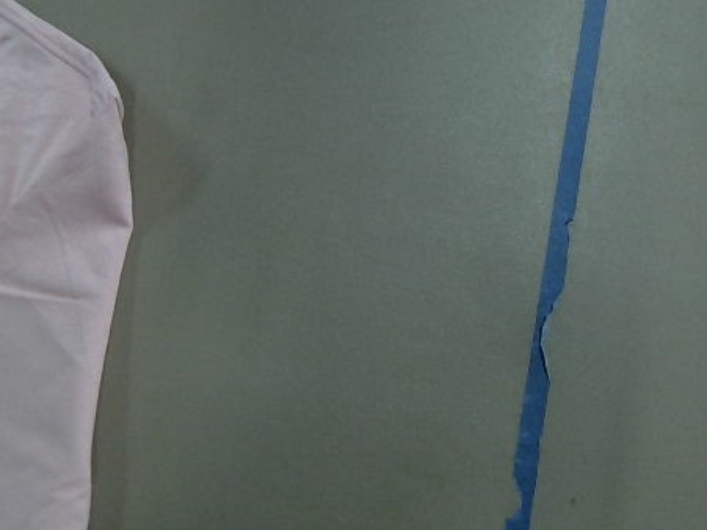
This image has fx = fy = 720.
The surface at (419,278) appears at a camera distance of 0.326m.
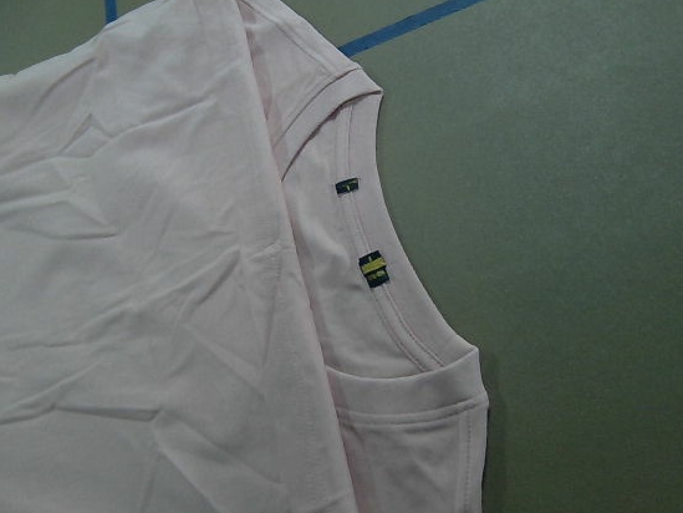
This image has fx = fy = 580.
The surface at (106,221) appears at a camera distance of 0.362m.
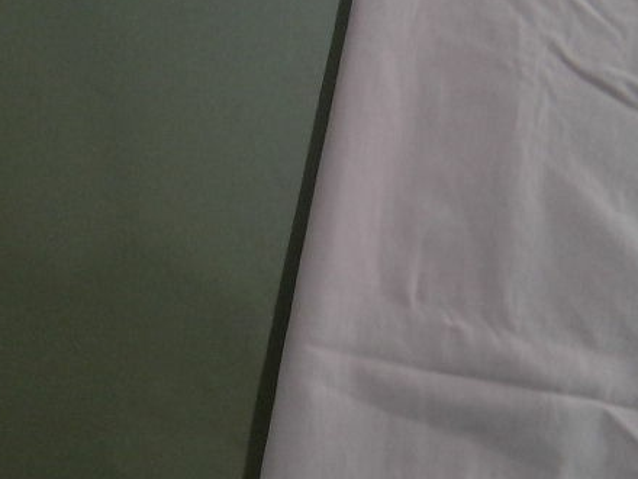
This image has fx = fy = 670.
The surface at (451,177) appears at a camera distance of 0.230m.
